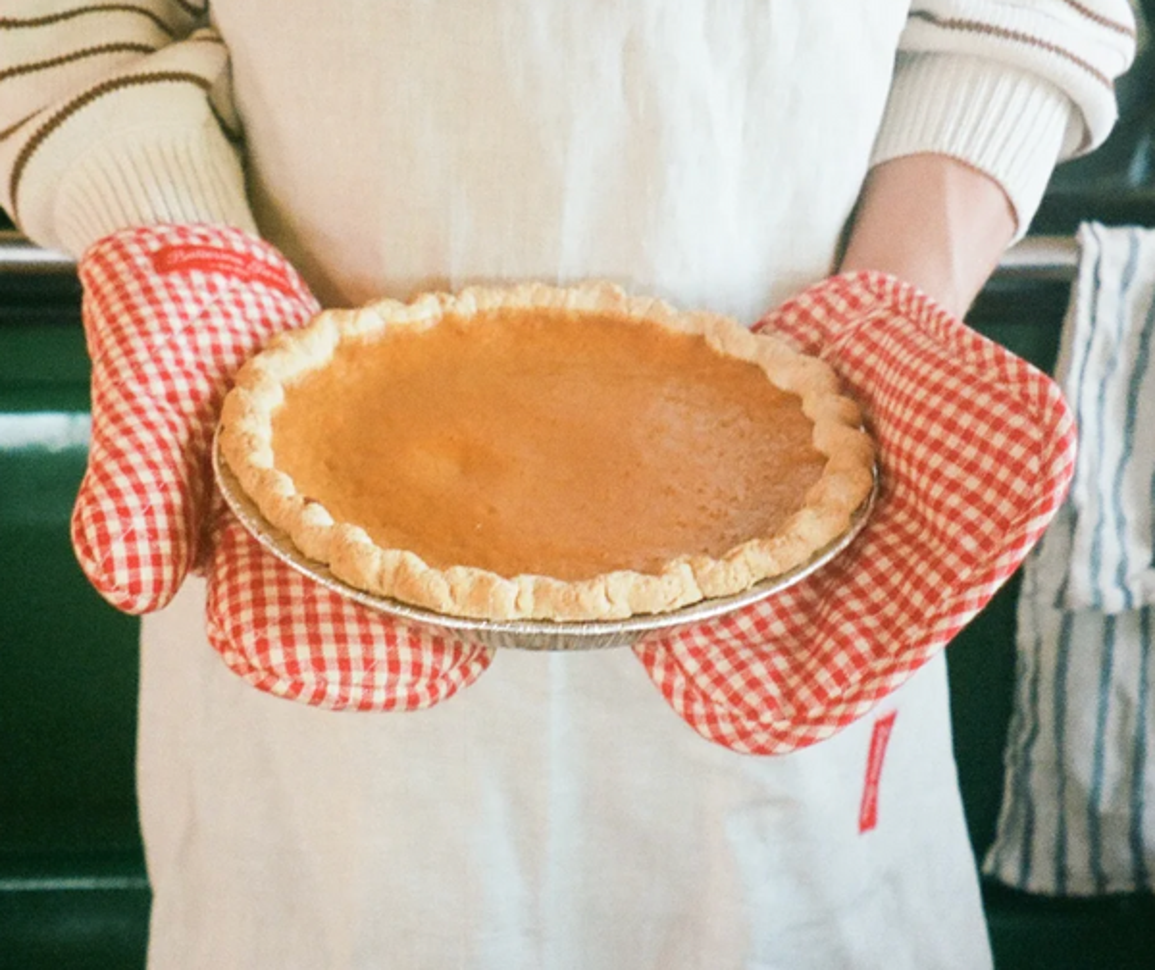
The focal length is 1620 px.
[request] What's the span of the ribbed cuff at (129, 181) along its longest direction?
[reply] About 94 millimeters
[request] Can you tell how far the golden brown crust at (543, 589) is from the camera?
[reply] About 563 millimeters
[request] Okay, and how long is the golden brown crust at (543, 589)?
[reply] About 236 millimeters
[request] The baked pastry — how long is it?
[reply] About 256 millimeters
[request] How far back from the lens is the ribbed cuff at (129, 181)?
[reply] About 687 millimeters
